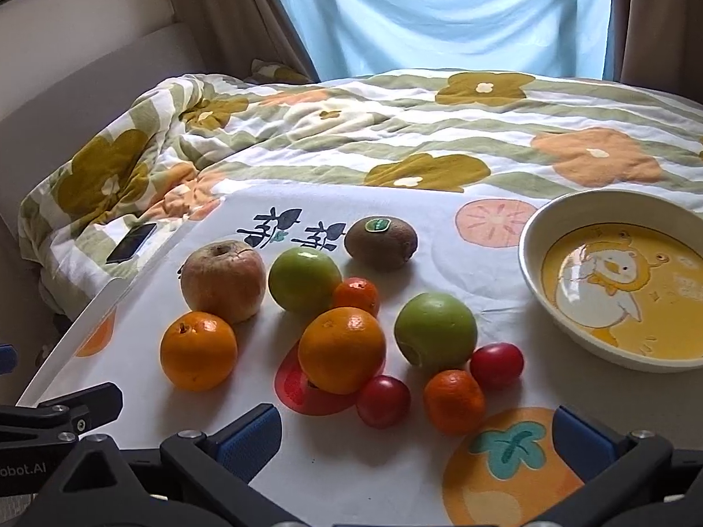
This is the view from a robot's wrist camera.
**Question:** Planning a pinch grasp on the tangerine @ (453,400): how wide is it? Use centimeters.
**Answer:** 3.5 centimeters

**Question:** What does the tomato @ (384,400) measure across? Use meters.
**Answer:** 0.034 meters

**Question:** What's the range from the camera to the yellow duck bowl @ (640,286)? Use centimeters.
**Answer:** 30.8 centimeters

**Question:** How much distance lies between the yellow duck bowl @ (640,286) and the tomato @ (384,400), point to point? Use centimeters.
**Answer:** 21.7 centimeters

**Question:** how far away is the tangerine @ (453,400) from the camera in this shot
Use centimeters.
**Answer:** 23.7 centimeters

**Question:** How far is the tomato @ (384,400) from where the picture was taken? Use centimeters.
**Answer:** 25.2 centimeters

